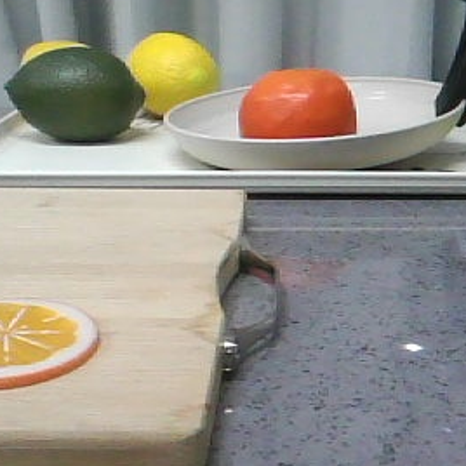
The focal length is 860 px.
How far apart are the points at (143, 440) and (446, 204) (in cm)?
30.5
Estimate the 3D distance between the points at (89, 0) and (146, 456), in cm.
70.9
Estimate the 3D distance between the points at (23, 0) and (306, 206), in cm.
45.4
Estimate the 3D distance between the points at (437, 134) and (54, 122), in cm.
25.9
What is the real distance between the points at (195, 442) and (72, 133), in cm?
41.0
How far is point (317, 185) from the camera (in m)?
0.481
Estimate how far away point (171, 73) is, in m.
0.643
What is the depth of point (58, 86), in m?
0.571
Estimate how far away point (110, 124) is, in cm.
58.5
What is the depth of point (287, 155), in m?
0.478
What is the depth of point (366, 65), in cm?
74.9
